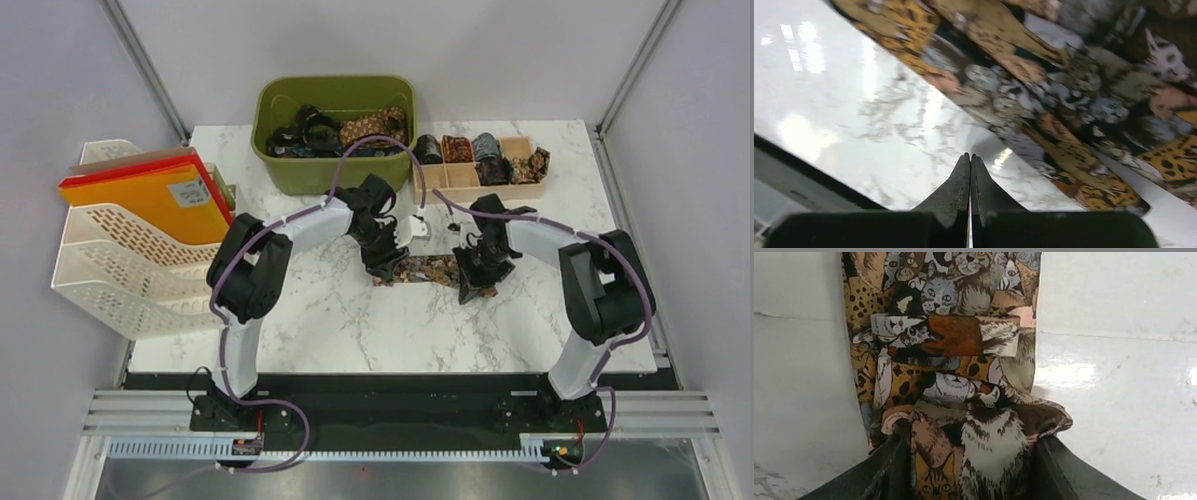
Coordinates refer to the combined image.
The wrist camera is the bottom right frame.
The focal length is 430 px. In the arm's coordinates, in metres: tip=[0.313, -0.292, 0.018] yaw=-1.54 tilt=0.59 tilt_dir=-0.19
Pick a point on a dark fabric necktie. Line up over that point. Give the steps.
Dark fabric necktie: at (950, 324)
Going straight down, the gripper lands at: (969, 418)
Offset right in the picture ≈ -0.007 m
Offset up in the picture ≈ 0.039 m
Picture right, in the arm's axes = (cos(yaw), sin(yaw)) = (cos(-1.54), sin(-1.54)) = (0.031, -1.000)
Picture up, in the arm's axes = (-sin(yaw), cos(yaw)) = (1.000, 0.031)
Move = offset right × picture right + offset up × picture up = -0.007 × (0.031, -1.000) + 0.039 × (1.000, 0.031) = (0.039, 0.008) m
New position = tip + move = (0.313, -0.292) + (0.039, 0.008) = (0.352, -0.284) m
Distance to move = √(0.039² + 0.008²) = 0.040 m
Lined up already (within 0.02 m)? 0.040 ≥ 0.02, so no
